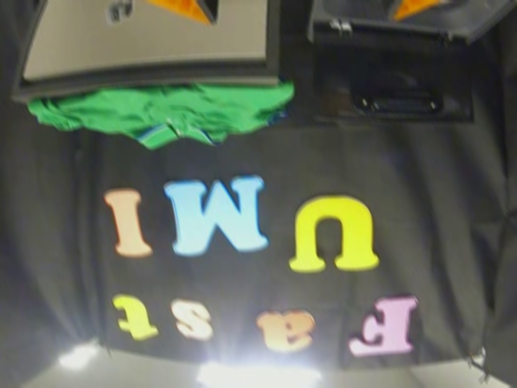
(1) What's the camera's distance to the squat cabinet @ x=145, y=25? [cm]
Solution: Approx. 38.7 cm.
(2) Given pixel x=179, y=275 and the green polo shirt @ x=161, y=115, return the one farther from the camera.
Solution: Pixel x=179, y=275.
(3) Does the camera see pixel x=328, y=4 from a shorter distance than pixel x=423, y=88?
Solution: Yes.
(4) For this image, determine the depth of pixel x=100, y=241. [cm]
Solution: Approx. 128.6 cm.
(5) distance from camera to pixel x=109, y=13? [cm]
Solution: Approx. 38.7 cm.
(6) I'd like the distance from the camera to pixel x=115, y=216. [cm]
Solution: Approx. 124.5 cm.
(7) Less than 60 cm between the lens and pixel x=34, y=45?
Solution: Yes.
